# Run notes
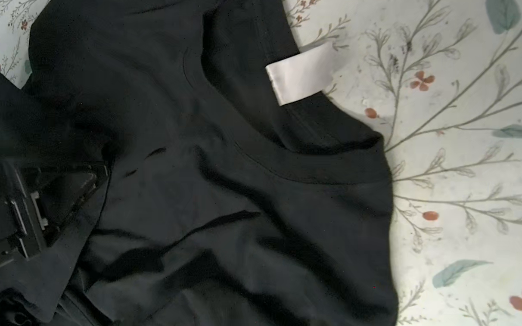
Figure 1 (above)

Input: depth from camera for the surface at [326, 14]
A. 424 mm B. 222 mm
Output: B
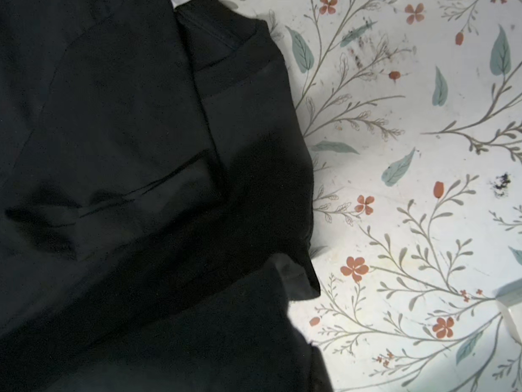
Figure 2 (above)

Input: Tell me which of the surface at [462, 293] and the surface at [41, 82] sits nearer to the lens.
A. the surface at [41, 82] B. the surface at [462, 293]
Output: B
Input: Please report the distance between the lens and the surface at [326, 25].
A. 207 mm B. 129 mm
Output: A
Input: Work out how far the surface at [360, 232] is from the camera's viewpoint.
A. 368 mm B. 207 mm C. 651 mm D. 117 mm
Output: B
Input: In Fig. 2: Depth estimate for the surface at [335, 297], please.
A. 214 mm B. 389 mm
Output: A
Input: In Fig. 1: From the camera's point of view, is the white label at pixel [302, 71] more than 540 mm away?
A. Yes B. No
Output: B
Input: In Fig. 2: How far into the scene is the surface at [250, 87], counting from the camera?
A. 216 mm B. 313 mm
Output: A
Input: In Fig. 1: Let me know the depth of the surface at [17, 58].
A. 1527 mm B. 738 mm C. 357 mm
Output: C
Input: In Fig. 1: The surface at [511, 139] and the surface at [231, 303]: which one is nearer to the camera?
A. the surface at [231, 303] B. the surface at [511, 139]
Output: B
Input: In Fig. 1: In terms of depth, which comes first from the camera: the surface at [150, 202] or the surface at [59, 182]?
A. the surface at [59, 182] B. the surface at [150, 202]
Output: A
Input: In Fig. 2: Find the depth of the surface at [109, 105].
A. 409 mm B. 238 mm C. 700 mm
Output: B
